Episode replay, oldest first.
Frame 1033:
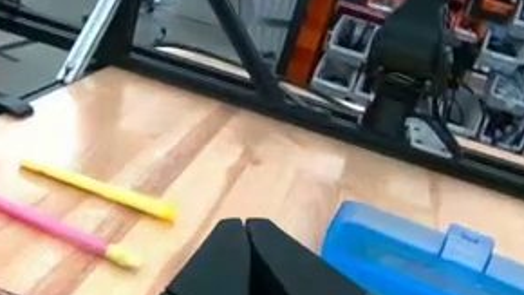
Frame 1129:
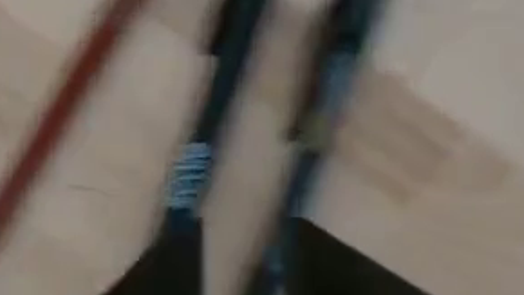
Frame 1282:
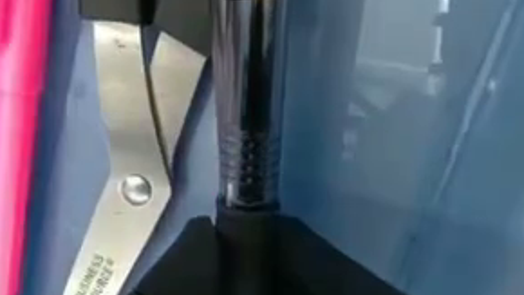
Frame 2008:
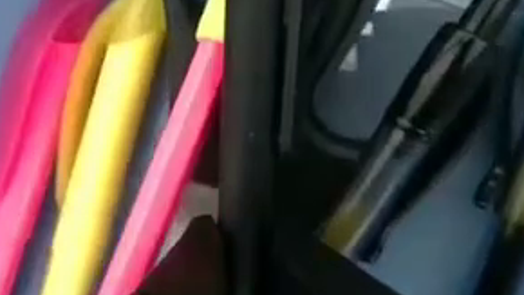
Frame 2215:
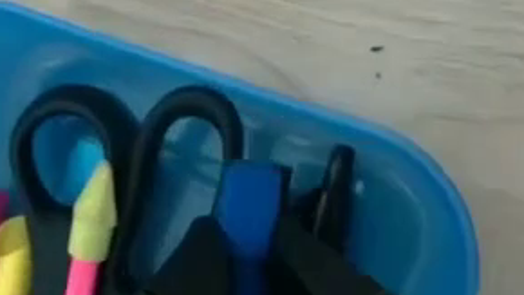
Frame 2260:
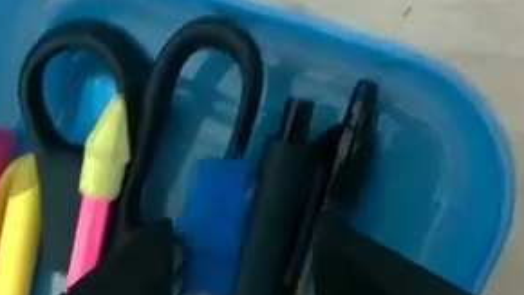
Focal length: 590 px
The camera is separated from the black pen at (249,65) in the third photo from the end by 4 in.
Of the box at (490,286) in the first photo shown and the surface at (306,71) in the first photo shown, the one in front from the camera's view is the box at (490,286) in the first photo shown.
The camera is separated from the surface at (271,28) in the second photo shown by 6 in.
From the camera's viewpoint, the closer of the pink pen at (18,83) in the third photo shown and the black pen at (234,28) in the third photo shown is the black pen.
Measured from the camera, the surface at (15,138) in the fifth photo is 6 in away.
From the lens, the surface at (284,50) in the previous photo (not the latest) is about 6 in away.
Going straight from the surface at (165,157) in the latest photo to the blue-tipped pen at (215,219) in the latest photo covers 1 in.
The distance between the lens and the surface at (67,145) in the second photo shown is 6 in.
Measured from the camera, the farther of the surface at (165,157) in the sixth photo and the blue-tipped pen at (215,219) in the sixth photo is the surface at (165,157) in the sixth photo.
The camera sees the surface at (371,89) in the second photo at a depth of 6 in.
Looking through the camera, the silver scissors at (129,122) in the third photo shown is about 5 in away.
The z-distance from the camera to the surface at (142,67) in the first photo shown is 29 in.
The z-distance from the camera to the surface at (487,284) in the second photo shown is 6 in.
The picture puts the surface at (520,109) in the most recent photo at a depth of 5 in.
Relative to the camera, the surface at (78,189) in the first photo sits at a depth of 18 in.
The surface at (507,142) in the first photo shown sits 86 in from the camera.
